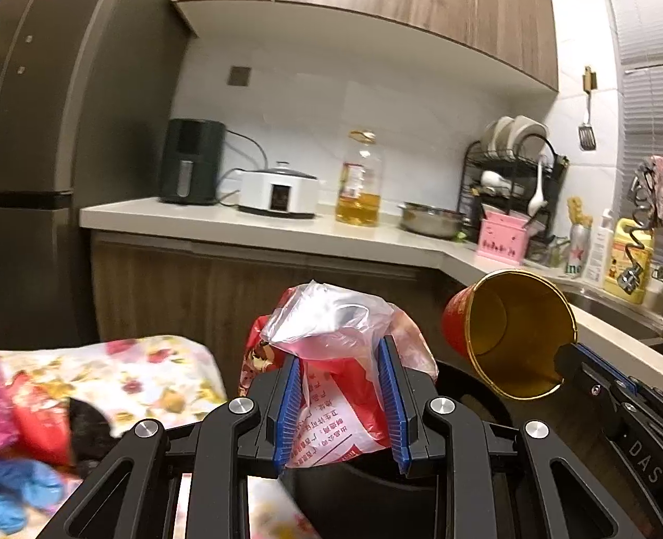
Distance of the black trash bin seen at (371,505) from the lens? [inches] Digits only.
7.6

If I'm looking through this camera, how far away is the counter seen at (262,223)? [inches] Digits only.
30.7

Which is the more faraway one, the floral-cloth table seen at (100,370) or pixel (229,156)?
pixel (229,156)

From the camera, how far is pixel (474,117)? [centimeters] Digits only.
127.2

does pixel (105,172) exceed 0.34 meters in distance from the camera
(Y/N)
Y.

